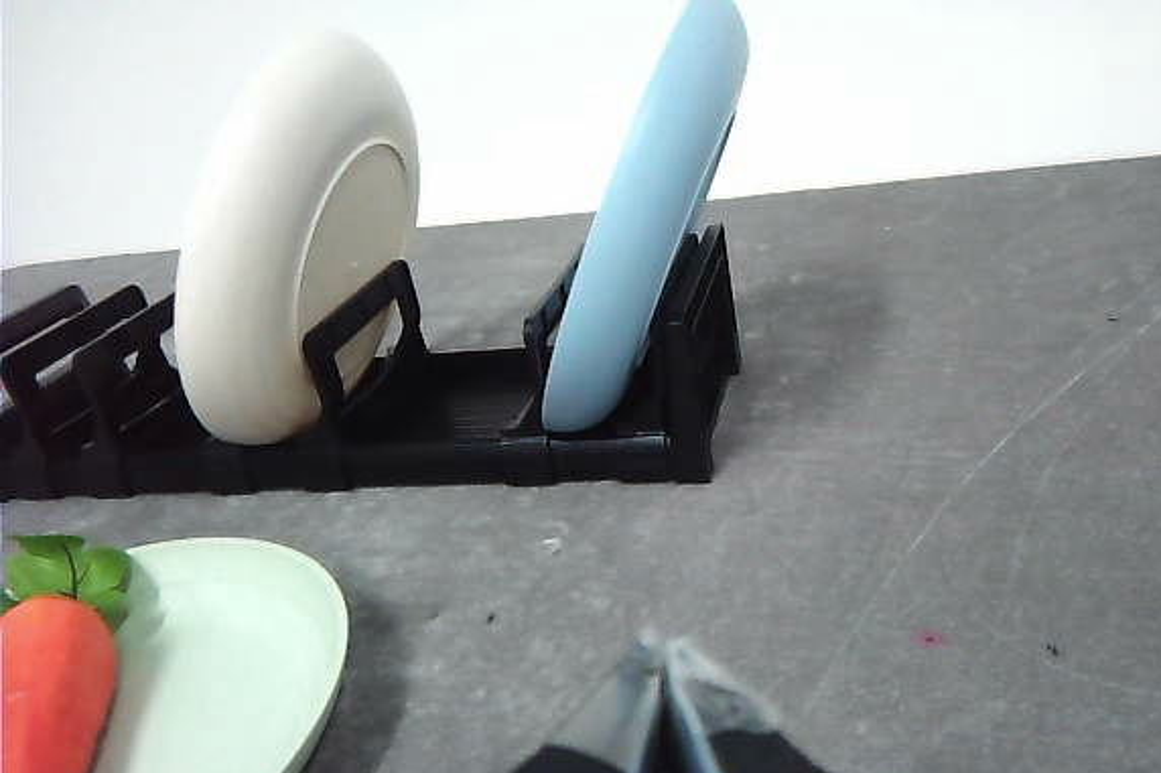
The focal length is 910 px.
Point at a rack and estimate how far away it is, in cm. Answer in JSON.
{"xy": [96, 416], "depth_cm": 45.1}
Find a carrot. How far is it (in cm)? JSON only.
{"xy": [55, 638], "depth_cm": 31.4}
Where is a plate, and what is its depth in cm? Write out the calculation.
Pixel: (309, 187)
Opposite edges: (217, 434), (366, 48)
Apparent size = √((366 - 217)² + (434 - 48)²) = 414 px
True size ≈ 17.9 cm
Depth = focal length · true size / apparent size = 910 · 17.9 / 414 = 39.3 cm
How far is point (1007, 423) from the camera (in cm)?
39.8
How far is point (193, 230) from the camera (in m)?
0.343
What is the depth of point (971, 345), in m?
0.464
